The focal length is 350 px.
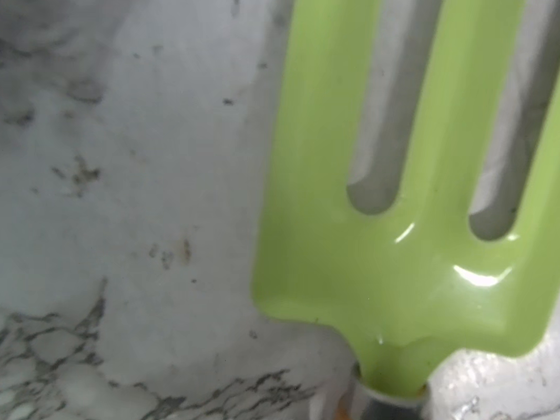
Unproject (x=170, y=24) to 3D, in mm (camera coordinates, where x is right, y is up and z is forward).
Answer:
(-20, 33, 78)

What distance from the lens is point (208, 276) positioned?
8.6cm

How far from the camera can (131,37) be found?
8.0 cm

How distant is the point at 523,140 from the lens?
69mm

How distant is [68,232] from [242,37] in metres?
0.055

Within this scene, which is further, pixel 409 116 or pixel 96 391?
pixel 96 391

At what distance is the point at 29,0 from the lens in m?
0.082

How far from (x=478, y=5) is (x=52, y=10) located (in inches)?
3.19

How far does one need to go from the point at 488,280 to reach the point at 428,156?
0.028m

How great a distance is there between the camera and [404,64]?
70 mm

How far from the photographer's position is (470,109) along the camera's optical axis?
67mm

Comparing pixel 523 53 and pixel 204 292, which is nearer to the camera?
pixel 523 53

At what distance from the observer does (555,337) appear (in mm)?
75

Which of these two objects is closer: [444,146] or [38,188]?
[444,146]

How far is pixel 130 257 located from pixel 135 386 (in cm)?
3.2

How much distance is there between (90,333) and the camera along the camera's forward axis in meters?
0.095

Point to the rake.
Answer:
(417,276)

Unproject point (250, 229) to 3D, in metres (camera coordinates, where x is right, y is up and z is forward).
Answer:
(-0.006, -0.004, 0.082)
